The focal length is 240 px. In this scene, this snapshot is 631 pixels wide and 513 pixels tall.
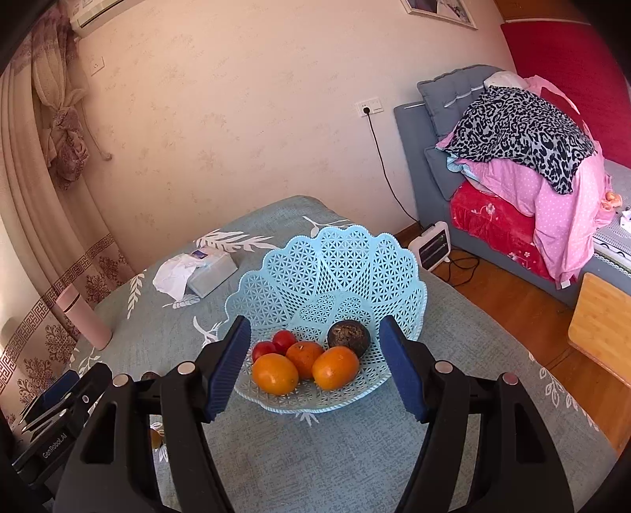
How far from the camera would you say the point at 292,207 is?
1.871 feet

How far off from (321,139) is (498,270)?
119.8 cm

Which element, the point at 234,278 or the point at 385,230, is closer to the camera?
the point at 234,278

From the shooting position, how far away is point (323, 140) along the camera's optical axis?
3.827 ft

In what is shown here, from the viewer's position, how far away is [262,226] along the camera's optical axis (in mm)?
554

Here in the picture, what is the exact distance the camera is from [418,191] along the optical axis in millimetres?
1430

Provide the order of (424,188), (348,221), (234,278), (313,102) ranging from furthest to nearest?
(424,188), (313,102), (348,221), (234,278)

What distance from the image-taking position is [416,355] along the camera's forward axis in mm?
81

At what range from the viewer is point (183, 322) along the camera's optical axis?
359mm

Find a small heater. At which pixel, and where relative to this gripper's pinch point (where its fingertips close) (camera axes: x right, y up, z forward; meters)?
(430,245), offset (0.636, 0.112, 1.077)

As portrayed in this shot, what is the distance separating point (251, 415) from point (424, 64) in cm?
197.9

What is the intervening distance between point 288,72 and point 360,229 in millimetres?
1148

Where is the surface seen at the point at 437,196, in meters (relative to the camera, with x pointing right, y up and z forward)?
(0.759, 0.379, 1.300)

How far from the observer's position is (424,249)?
1198 mm

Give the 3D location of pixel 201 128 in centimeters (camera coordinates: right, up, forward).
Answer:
(-52.1, 60.9, 93.0)

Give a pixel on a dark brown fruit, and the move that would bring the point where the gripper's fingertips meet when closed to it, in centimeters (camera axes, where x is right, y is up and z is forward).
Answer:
(349, 337), offset (3.3, -3.6, 8.5)

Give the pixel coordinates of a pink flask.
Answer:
(83, 318)

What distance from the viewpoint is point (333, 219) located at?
47.9 cm

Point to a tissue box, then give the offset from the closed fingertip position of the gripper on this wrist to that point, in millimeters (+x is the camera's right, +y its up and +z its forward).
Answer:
(205,270), offset (-190, 16, 270)

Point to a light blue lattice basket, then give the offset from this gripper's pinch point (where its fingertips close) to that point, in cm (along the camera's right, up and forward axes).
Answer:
[335,268], offset (2.8, 2.4, 17.4)

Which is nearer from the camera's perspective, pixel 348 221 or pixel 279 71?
pixel 348 221

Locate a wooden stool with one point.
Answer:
(602, 320)

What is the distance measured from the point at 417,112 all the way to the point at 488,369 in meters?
1.490
